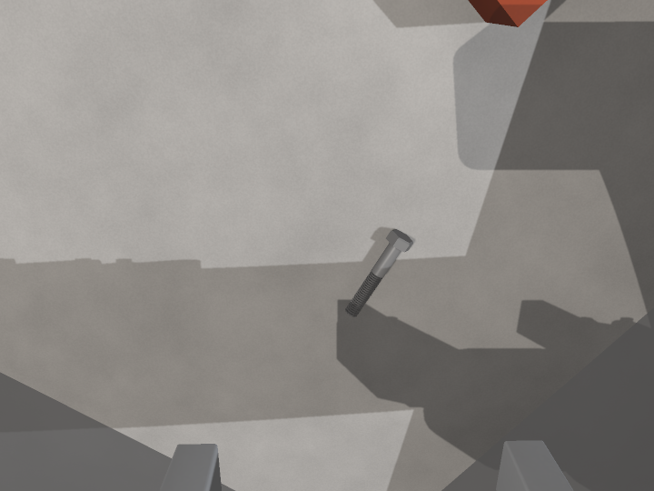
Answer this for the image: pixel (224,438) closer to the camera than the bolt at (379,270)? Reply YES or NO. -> NO
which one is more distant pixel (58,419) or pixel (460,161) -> pixel (58,419)
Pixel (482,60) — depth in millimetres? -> 187
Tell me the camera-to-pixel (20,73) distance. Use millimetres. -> 190
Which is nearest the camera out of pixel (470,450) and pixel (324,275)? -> pixel (324,275)
